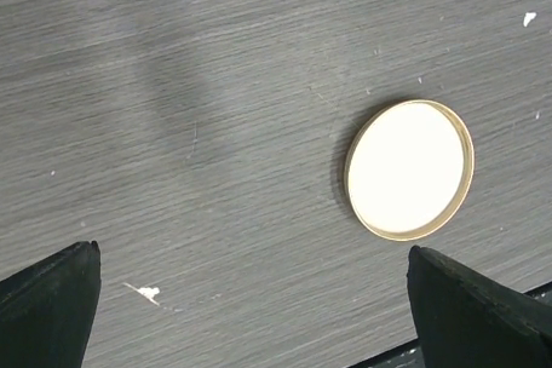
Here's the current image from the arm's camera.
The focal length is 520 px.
Compared with the jaws, the round lid is off to the right.
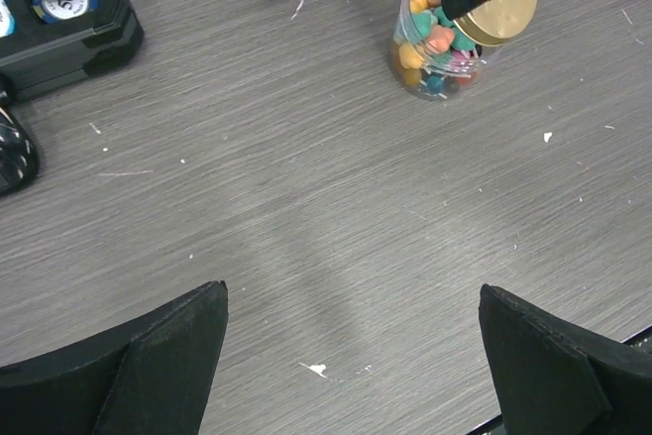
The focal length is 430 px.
Compared with the jaws, the jar at 431,54 is off to the right.
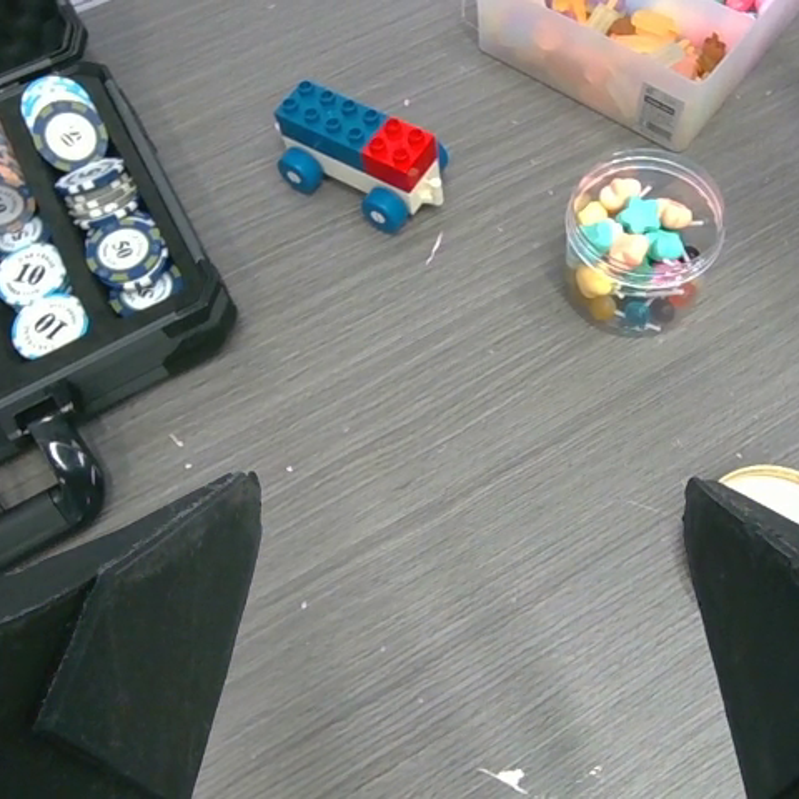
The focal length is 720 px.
Compared with the jaws, the blue-and-red toy brick car is off to the left.
